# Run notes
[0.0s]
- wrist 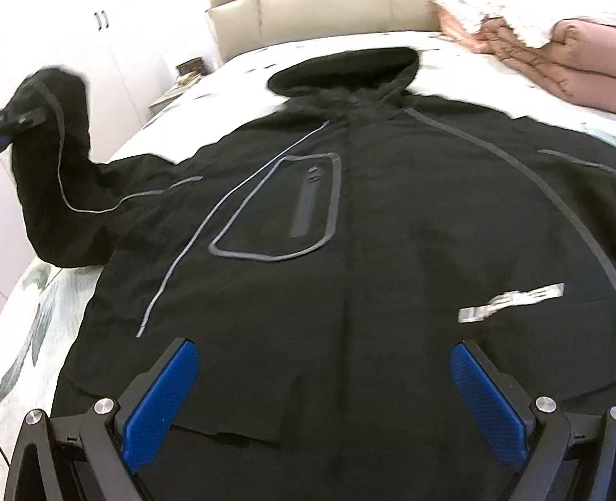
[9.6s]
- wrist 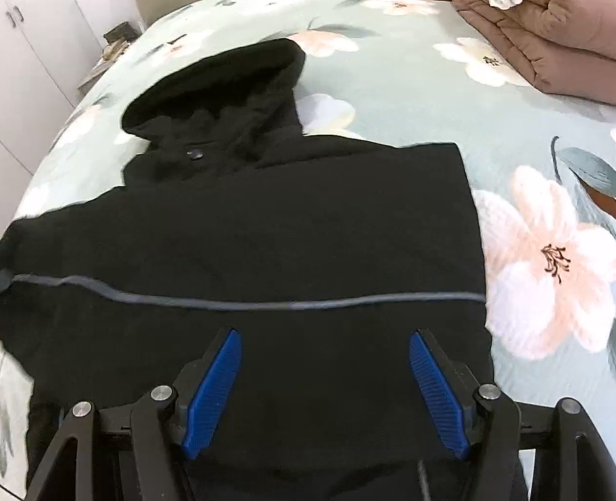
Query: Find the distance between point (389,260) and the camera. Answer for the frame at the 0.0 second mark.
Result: Roughly 20.7 cm.
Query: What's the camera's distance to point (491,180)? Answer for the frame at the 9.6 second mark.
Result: I'd estimate 26.2 cm.
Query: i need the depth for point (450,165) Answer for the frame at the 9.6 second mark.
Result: About 24.4 cm.
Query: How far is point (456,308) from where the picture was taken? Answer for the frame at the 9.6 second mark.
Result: The depth is 18.7 cm.
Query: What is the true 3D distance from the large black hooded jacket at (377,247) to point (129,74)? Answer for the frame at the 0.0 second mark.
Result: I'd say 184.5 cm.
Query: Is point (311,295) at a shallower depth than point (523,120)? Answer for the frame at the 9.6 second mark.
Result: Yes.
